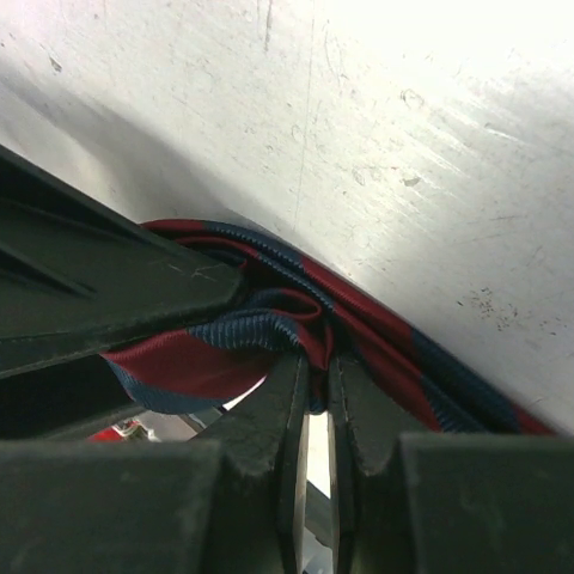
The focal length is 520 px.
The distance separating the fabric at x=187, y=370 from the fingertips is 3.7 cm.
